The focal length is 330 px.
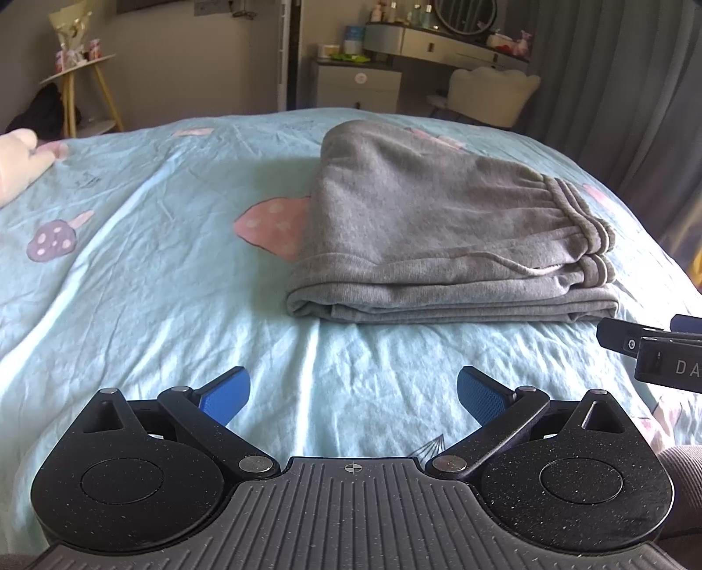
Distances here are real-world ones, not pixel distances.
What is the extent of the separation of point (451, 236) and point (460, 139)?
41.7 centimetres

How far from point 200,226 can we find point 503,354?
296 millimetres

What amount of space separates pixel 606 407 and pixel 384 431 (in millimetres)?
135

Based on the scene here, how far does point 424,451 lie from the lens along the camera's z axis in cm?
17.5

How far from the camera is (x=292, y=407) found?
18.5 cm

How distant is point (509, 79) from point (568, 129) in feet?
1.28

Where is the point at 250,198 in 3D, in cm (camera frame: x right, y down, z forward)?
(-11.4, -10.0, 33.4)

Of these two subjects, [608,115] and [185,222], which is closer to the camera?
[185,222]

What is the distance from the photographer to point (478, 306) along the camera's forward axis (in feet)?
0.77

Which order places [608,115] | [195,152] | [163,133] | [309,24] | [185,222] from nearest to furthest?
[185,222] < [195,152] < [163,133] < [608,115] < [309,24]

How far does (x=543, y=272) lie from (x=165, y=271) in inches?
12.41

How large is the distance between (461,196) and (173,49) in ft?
6.14

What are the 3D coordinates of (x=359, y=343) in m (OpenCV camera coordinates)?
(0.003, 0.037, 0.228)

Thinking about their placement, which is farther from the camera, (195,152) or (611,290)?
(195,152)

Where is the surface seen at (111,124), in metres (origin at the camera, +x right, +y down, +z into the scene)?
(-1.350, -0.923, 1.262)

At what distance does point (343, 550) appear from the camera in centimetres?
4.0

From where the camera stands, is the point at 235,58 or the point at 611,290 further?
the point at 235,58

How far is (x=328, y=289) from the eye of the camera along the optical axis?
217mm

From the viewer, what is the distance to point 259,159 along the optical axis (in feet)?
1.32

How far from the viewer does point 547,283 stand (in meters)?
0.23

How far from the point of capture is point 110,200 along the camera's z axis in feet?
1.07

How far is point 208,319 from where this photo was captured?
0.22 meters

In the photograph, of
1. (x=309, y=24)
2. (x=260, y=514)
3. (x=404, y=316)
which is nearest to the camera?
(x=260, y=514)
